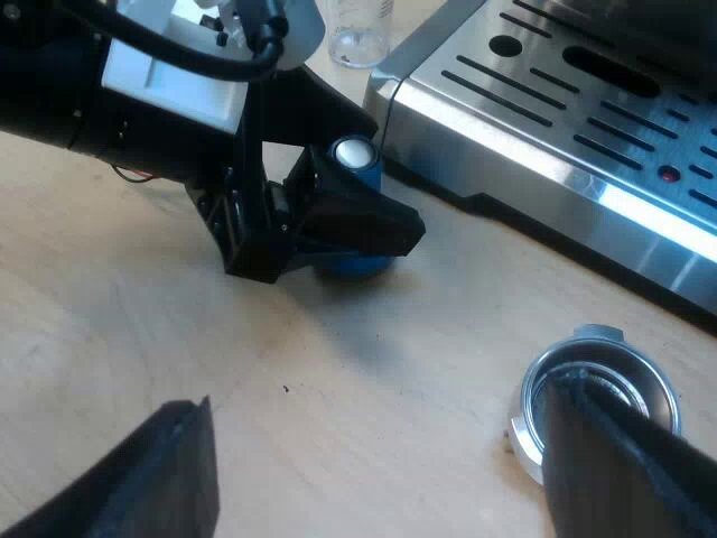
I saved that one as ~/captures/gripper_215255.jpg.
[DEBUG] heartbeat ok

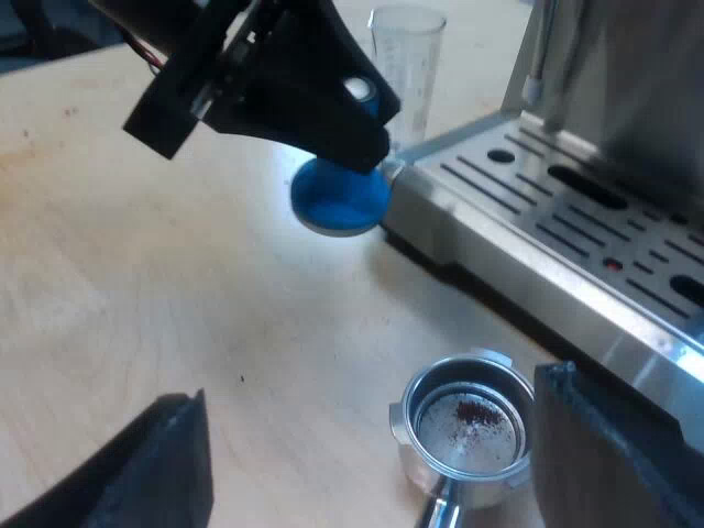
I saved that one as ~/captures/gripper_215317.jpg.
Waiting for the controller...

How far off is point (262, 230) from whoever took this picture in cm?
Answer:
46.9
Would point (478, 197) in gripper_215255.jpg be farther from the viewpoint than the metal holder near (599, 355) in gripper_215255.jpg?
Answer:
yes
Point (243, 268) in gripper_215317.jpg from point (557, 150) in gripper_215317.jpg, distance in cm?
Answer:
22.5
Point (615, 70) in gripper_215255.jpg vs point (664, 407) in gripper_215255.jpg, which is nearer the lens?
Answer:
point (664, 407) in gripper_215255.jpg
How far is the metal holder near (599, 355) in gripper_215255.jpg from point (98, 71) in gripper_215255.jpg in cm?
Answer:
21.5
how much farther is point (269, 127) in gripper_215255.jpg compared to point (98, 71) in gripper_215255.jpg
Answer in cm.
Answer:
10.4
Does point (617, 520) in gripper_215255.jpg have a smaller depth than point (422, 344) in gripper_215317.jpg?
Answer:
yes
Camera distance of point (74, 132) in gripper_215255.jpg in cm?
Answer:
24.9
